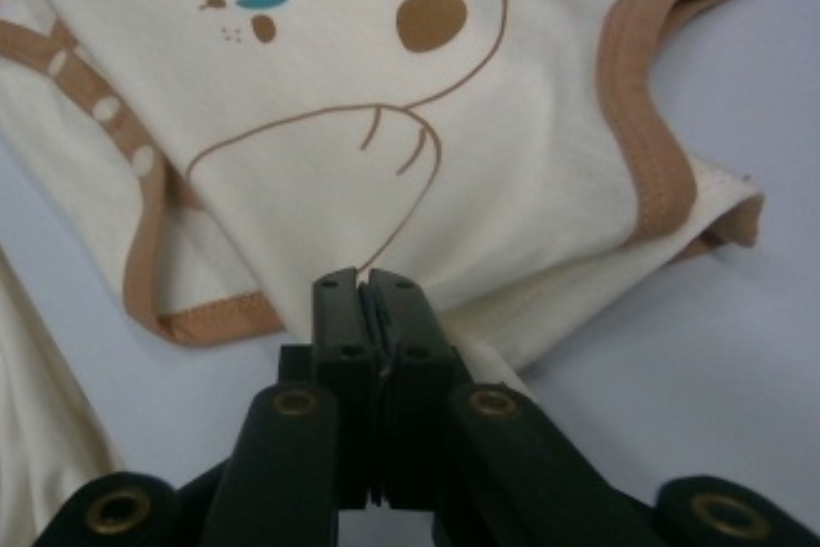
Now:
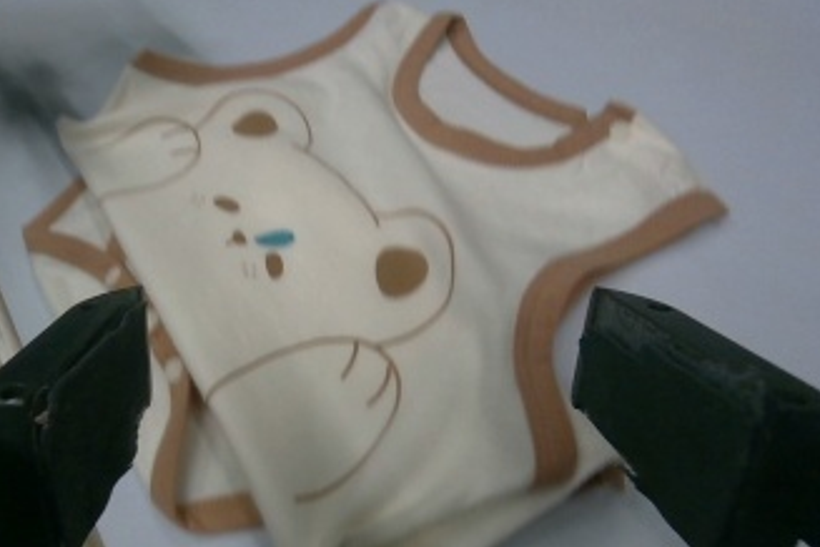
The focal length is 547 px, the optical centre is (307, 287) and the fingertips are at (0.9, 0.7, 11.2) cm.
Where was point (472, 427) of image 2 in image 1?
[545, 177]
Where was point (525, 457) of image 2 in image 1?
[623, 204]
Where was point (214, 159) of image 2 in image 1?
out of view
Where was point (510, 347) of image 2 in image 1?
[592, 77]
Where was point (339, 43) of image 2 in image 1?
out of view
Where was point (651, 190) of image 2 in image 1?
out of view
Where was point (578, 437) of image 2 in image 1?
[695, 175]
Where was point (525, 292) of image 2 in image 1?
[611, 8]
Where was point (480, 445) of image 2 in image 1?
[557, 196]
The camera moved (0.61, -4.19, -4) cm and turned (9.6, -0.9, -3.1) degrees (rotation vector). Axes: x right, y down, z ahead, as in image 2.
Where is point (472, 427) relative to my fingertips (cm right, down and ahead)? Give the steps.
Match in image 1: (545, 177)
Lens distortion: small
With the camera's turn undone = (545, 177) rotated by (-9.6, 0.9, 3.1) degrees = (554, 283)
Shift in y = 283 - 427 = -144 px
Pixels from centre = 283 - 287 = -4 px
Depth = (focal length * move down - pixels from centre * move ahead) / shift = (547 * (-4.19) - (-4) * (-4)) / (-144) = (-2291.93 - 16) / (-144) = -2307.93 / (-144) = 16.0 cm
Right of the camera = (x - centre x) * depth / focal length = (472 - 307) * 16.0 / 547 = 4.8 cm
Down from the camera = (y - centre y) * depth / focal length = (427 - 287) * 16.0 / 547 = 4.1 cm
From the fingertips = (right, down, depth) - fingertips = (4.8, 4.1, 16.0) - (0.9, 0.7, 11.2) = (3.9, 3.4, 4.8) cm
Between the fingers? no
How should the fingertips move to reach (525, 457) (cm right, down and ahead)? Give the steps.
Match in image 1: (623, 204)
Lens distortion: small
With the camera's turn undone = (623, 204) rotated by (-9.6, 0.9, 3.1) degrees = (633, 313)
Shift in y = 313 - 457 = -144 px
Pixels from centre = 313 - 287 = 26 px
Depth = (focal length * move down - pixels from centre * move ahead) / shift = (547 * (-4.19) - 26 * (-4)) / (-144) = (-2291.93 - (-104)) / (-144) = -2187.93 / (-144) = 15.2 cm
Right of the camera = (x - centre x) * depth / focal length = (525 - 307) * 15.2 / 547 = 6.1 cm
Down from the camera = (y - centre y) * depth / focal length = (457 - 287) * 15.2 / 547 = 4.7 cm
From the fingertips = (right, down, depth) - fingertips = (6.1, 4.7, 15.2) - (0.9, 0.7, 11.2) = (5.2, 4.0, 4.0) cm
Between the fingers? no
